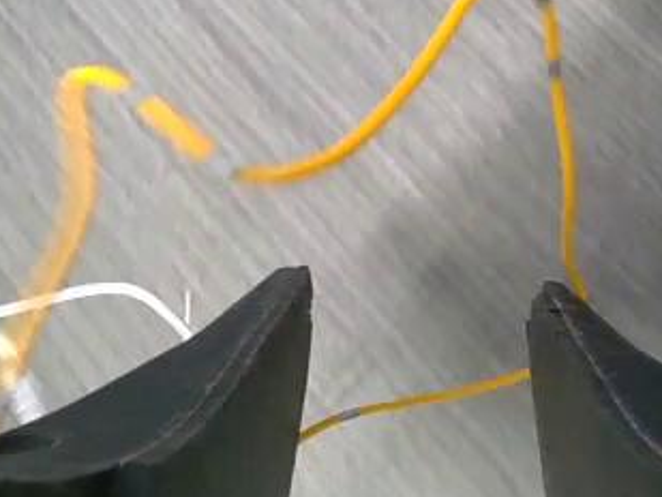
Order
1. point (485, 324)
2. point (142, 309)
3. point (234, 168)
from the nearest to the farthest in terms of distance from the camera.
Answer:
1. point (485, 324)
2. point (234, 168)
3. point (142, 309)

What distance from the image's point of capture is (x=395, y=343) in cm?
17.7

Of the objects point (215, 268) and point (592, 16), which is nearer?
point (592, 16)

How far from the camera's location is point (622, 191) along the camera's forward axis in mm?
146

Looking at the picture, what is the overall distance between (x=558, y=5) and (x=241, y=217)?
0.281 feet

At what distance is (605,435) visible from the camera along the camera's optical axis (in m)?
0.086

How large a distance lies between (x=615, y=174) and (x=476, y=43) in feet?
0.120

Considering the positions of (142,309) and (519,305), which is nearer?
(519,305)

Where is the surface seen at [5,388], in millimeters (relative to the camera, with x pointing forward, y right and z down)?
(248, -90, 39)

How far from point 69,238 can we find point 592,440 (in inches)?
6.55

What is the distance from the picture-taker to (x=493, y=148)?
6.24 inches

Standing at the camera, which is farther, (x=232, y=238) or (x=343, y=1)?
(x=232, y=238)

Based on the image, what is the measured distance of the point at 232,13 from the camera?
188 millimetres

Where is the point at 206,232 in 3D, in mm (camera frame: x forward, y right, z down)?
(201, -28, -4)

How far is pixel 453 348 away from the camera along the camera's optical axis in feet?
0.556

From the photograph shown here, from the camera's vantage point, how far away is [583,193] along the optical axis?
150 mm

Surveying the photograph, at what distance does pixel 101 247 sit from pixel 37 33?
0.191ft

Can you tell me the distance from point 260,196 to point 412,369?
2.03 inches

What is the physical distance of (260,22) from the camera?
18.4cm

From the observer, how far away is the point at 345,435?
187 mm

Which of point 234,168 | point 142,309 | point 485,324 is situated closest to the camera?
point 485,324

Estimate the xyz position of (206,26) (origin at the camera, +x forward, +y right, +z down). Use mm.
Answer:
(192, -28, -51)

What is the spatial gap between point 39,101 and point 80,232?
36 mm
